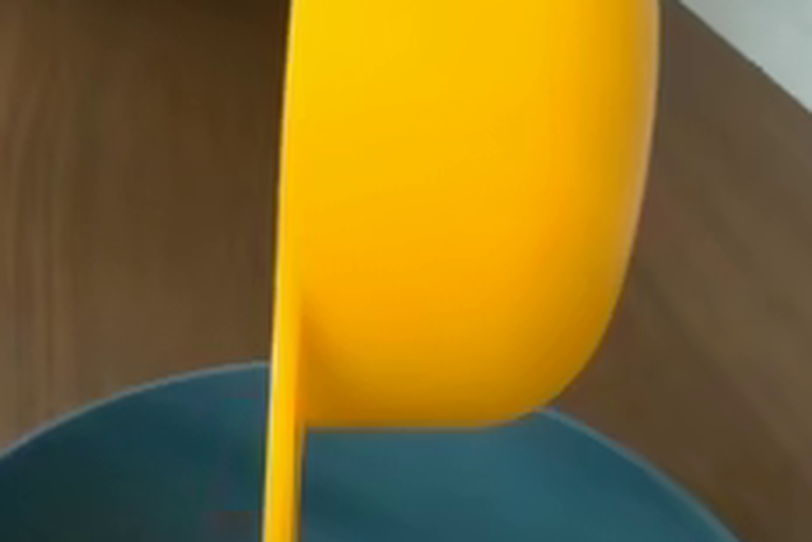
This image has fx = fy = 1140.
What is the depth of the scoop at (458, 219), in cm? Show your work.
Physical size ~ 3.2 cm
Edges: (278, 207), (634, 232)
Size in the image = sqrt((634 - 278)**2 + (232 - 207)**2) = 357 px
Distance = focal length * physical size / size in the image = 1140 * 3.2 / 357 = 10.2 cm
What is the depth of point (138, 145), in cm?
57.0
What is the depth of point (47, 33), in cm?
69.3
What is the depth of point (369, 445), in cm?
26.5
